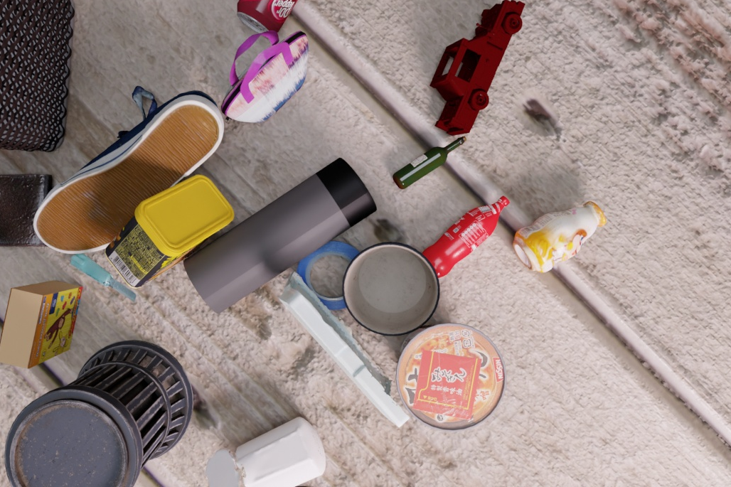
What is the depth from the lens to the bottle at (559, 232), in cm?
81.7
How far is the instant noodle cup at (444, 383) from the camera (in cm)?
79.6
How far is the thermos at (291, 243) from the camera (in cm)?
82.7
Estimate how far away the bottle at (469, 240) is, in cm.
83.3
